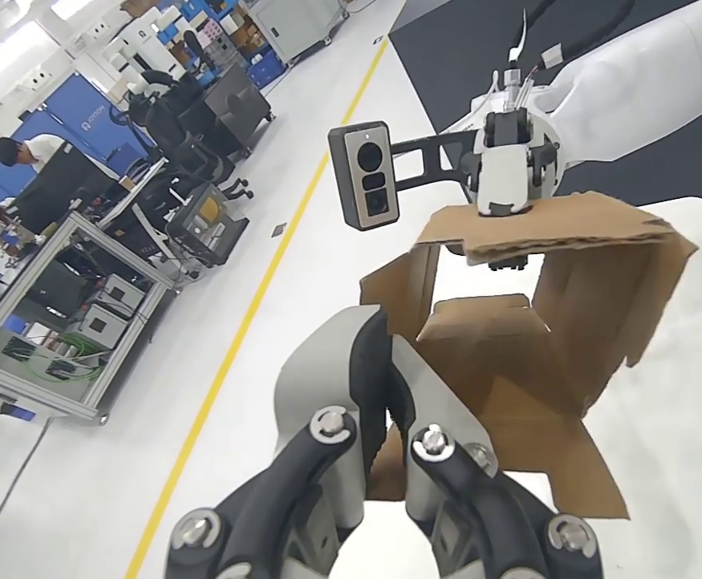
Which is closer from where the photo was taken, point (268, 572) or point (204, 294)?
point (268, 572)

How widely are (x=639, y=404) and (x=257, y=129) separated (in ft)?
16.929

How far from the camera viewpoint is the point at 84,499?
2254mm

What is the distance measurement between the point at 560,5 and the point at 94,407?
322.7 cm

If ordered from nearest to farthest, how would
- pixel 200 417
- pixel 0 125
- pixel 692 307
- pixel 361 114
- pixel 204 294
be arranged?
1. pixel 692 307
2. pixel 200 417
3. pixel 204 294
4. pixel 361 114
5. pixel 0 125

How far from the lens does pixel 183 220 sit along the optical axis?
295.5 centimetres

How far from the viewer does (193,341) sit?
2627 mm

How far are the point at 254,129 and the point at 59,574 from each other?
4.253m

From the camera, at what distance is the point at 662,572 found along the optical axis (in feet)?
0.972

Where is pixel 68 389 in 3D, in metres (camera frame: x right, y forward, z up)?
(-1.926, 2.622, -0.673)

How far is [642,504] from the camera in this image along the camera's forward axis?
0.340 metres

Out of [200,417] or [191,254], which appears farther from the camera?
[191,254]

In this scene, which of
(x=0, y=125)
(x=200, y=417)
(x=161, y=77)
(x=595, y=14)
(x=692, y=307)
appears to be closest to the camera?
(x=692, y=307)

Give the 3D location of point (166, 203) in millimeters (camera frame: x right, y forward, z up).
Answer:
(-1459, 3237, 676)

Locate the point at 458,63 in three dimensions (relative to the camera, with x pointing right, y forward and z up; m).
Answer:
(0.273, 1.015, 0.571)

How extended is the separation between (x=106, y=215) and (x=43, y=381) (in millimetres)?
1243

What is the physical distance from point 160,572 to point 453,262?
186.4 cm

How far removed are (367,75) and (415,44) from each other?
3133 mm

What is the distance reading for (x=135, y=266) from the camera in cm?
304.0

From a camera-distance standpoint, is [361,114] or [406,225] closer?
[406,225]

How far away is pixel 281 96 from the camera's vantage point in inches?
209.07

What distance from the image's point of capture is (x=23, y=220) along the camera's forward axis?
2.884m

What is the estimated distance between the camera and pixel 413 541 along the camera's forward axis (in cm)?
45.5
